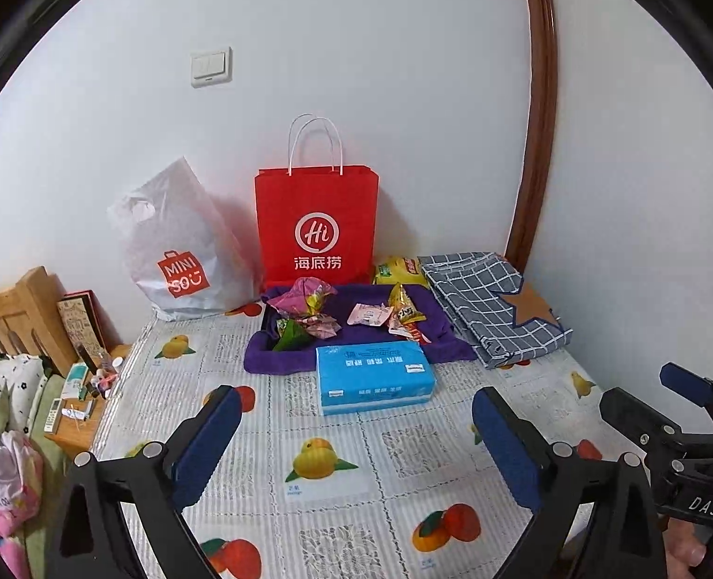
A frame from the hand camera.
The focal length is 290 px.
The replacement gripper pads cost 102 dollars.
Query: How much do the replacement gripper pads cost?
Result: They cost 102 dollars.
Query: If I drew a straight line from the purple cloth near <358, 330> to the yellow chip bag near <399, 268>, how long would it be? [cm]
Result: 21 cm.
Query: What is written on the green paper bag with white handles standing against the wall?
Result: The bag is red, with "Hi" on it.
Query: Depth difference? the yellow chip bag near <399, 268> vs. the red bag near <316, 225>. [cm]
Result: 13 cm.
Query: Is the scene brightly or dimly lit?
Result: Brightly lit.
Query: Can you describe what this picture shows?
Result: Two black gripper arms with blue pads reach toward a table with a fruit-print cover, which holds shopping bags, snack packets on a purple cloth, a blue box and a folded checked cloth.
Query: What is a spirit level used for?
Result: It is used to check whether a surface is perfectly horizontal or vertical.
